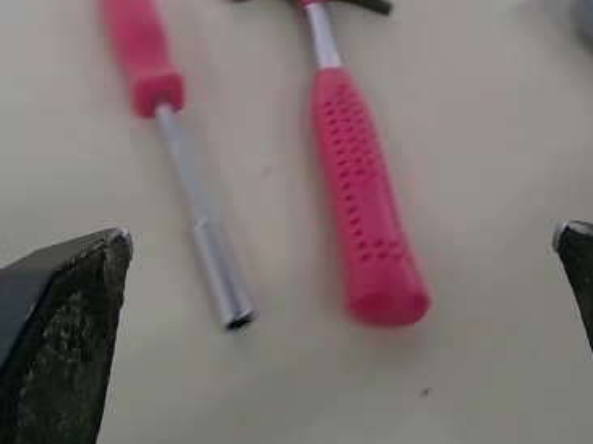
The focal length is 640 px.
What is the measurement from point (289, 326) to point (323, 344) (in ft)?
0.03

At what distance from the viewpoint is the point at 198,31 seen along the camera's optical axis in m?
0.24

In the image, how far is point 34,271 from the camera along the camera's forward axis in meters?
0.08

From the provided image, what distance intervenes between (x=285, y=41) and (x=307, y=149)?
0.06 meters

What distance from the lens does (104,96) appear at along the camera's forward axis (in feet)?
0.71

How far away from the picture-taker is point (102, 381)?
0.09m

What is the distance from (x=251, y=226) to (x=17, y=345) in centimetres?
12.7

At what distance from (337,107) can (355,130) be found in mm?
12

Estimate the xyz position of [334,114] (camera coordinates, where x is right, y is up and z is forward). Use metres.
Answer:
(0.013, 0.035, 0.209)

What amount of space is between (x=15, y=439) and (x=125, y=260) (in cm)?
4.4

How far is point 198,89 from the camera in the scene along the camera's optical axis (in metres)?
0.22

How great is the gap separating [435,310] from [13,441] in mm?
136

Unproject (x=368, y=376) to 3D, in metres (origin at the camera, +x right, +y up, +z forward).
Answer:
(0.018, -0.039, 0.167)

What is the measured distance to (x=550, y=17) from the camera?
0.28m

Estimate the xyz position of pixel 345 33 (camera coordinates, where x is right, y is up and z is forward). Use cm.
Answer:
(2.0, 7.6, 25.4)

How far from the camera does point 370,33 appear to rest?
0.26 m

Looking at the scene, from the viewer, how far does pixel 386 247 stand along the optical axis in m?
0.18

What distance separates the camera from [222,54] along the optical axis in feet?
0.78
